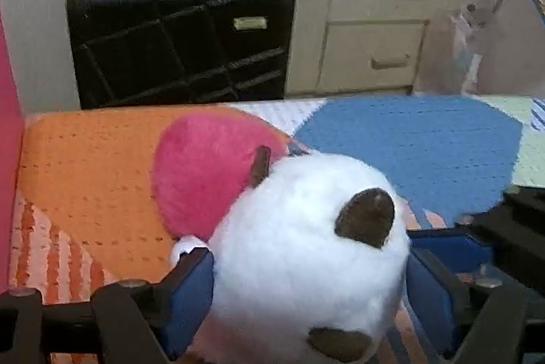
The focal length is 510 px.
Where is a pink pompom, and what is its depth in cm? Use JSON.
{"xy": [208, 178], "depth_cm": 20.0}
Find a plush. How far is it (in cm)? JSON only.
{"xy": [308, 261], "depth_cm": 13.7}
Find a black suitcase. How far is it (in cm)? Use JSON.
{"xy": [179, 30], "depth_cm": 71.6}
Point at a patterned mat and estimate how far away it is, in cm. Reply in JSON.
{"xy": [409, 138], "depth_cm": 28.7}
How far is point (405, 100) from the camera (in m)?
0.317
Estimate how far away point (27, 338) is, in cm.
7.2
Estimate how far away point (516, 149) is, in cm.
29.7
